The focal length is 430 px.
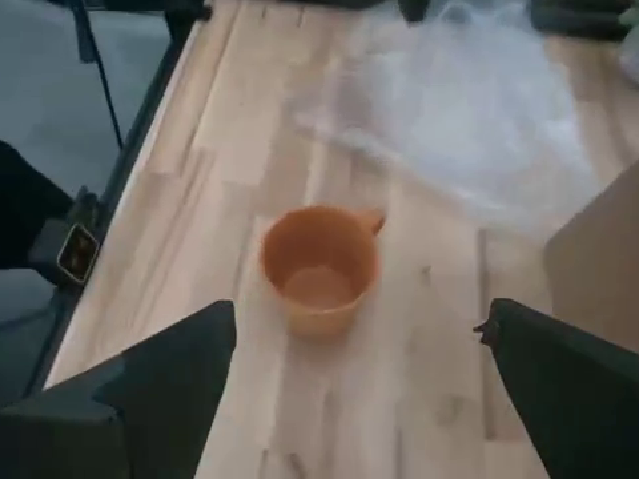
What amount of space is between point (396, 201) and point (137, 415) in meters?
0.395

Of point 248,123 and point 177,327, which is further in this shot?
point 248,123

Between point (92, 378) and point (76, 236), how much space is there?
1.154ft

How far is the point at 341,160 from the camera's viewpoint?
460 millimetres

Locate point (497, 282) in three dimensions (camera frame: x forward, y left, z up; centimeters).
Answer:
(39.9, -16.5, -4.0)

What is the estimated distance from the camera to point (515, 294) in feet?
1.294

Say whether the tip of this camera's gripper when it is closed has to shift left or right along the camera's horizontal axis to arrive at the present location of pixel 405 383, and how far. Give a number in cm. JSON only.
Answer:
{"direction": "right", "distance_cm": 6.0}

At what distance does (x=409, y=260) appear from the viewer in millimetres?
406

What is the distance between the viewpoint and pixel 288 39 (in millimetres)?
550

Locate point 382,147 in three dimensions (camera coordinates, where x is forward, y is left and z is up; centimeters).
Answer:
(47.1, -6.9, 10.1)

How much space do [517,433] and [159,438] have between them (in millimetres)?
346

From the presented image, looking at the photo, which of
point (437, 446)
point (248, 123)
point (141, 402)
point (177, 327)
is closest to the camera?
point (141, 402)

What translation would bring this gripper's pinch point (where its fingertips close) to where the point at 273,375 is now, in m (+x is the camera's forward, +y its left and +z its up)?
(0.240, 0.048, -0.092)

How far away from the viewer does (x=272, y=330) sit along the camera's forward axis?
36.7cm

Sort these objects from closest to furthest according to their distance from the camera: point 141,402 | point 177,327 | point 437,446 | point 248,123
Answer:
point 141,402
point 177,327
point 437,446
point 248,123

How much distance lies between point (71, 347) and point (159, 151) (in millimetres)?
213

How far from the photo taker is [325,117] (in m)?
0.488

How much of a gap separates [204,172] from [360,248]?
0.196 meters

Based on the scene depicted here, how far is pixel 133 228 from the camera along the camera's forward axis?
40.8 centimetres

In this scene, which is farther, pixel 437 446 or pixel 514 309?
pixel 437 446

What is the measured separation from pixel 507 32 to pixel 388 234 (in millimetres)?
365

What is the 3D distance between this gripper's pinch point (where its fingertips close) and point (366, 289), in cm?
21.8

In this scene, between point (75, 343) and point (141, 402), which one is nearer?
point (141, 402)

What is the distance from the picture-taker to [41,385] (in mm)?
337

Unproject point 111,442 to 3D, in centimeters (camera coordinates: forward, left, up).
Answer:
(5.5, 2.7, -2.6)

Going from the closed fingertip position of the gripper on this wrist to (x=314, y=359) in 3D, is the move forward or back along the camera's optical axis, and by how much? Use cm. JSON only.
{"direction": "forward", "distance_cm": 24.8}

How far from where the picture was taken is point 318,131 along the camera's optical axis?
1.567ft
